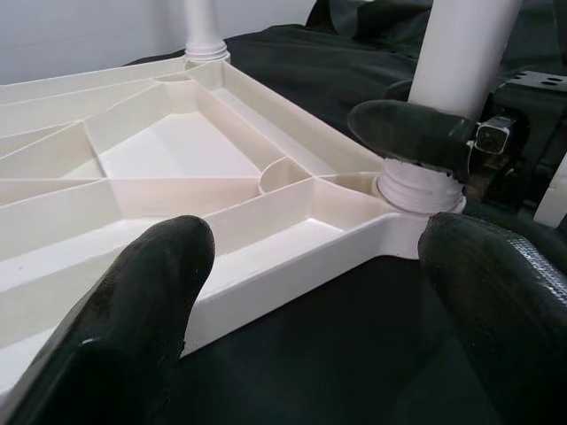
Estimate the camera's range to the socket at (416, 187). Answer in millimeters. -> Maybe 191 mm.
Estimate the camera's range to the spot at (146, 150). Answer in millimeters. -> Maybe 297 mm.
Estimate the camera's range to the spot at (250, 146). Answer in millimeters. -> Maybe 282 mm.
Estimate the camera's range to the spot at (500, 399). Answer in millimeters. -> Maybe 68 mm.
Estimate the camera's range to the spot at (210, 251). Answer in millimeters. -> Maybe 99 mm.
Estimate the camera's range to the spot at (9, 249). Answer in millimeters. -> Maybe 198 mm.
